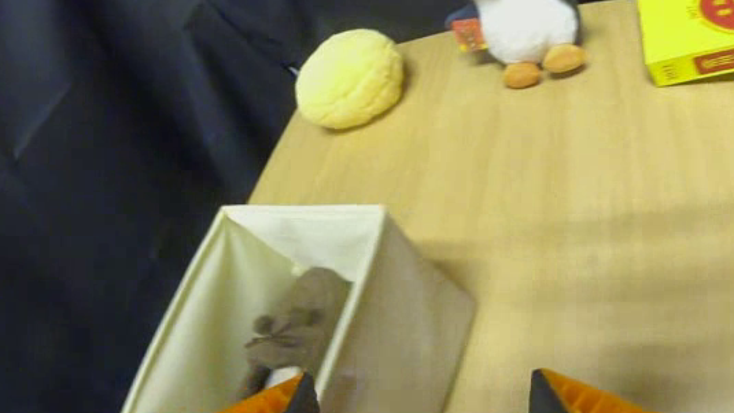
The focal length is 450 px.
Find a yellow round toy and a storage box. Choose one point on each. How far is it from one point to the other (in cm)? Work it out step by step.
Yellow round toy: at (349, 76), depth ~ 57.3 cm
Storage box: at (384, 375), depth ~ 26.4 cm
Gap across the image ~ 32.2 cm
Depth gap = 57.3 - 26.4 = 30.9 cm
Straight-line distance = sqrt(gap across the image**2 + depth gap**2) = sqrt(32.2**2 + 30.9**2) = 44.6 cm
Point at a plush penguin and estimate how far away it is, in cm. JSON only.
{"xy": [526, 7], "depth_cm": 46.9}
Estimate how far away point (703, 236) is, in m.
0.32
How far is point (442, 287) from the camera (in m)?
0.33
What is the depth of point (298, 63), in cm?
103.6
